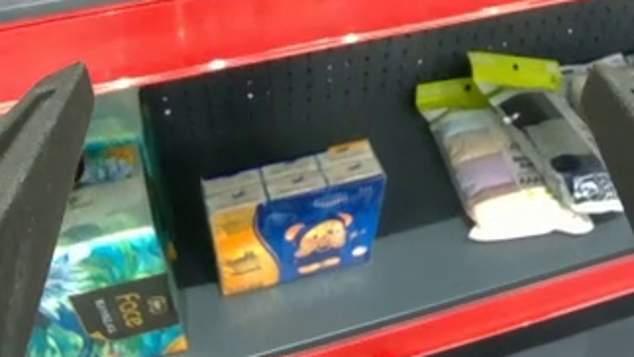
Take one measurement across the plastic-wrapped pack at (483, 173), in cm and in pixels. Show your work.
Physical size ≈ 22.3 cm
Endpoints: (416, 94), (535, 235)
Size in the image = √((535 - 416)² + (235 - 94)²) = 185 px
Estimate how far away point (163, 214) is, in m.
0.593
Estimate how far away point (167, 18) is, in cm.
30.0
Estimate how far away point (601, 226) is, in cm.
69.7
